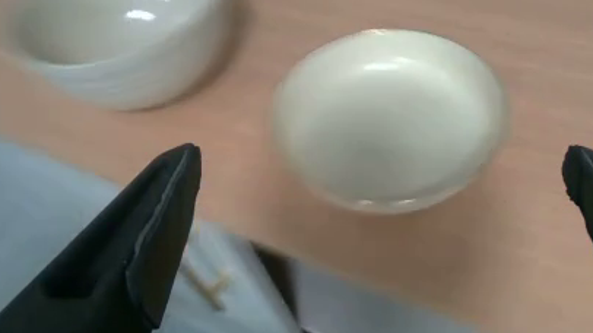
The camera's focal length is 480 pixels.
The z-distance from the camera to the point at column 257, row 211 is 10.9 inches.
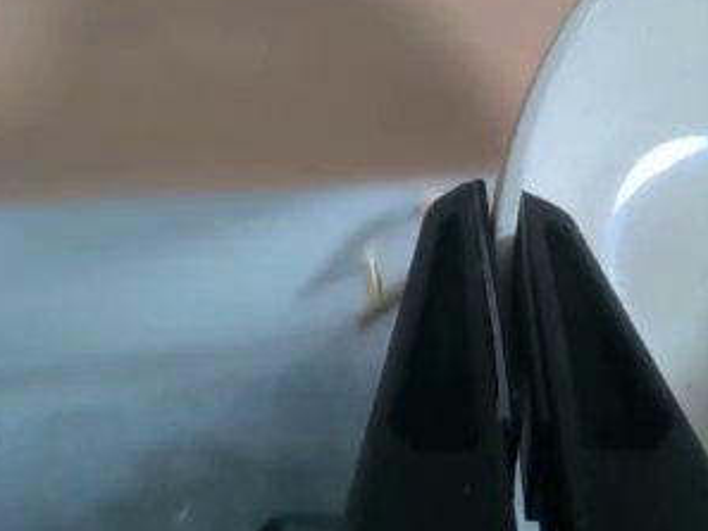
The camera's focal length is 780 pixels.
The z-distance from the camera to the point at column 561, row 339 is 3.5 inches.
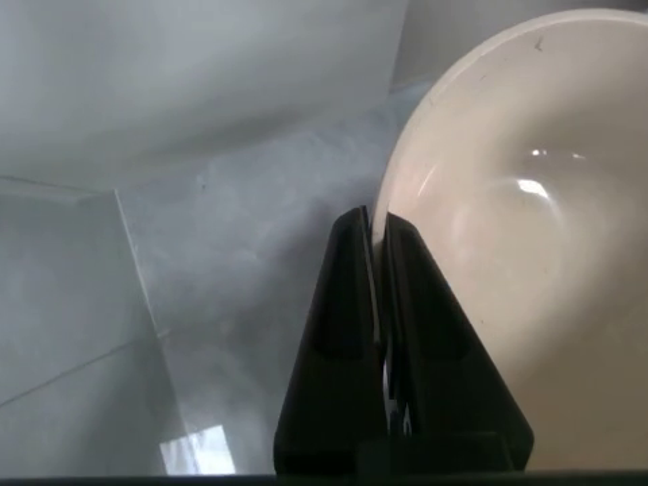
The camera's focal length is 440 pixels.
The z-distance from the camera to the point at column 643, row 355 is 6.1 inches.
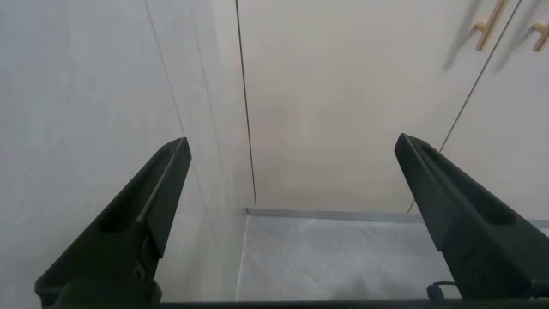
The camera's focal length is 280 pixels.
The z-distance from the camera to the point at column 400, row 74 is 18.0 inches.
